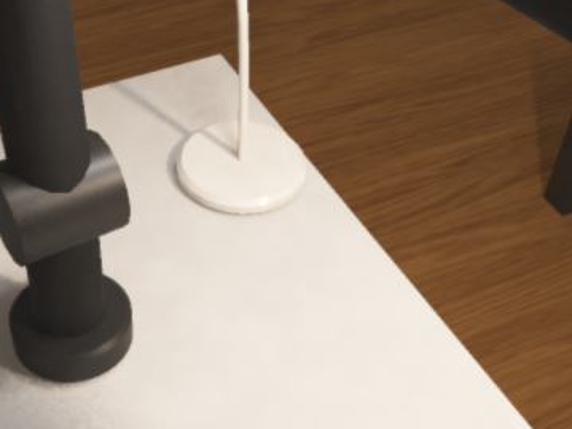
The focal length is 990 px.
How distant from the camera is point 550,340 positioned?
5.786 ft

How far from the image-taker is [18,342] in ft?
2.57

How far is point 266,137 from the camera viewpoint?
1013 millimetres

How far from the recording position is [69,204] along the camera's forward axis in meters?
0.69

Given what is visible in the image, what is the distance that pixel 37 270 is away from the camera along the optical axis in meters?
0.74

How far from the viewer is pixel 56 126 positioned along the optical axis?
25.63 inches

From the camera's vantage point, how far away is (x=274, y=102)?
220.2 cm

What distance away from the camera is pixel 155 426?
2.539 feet
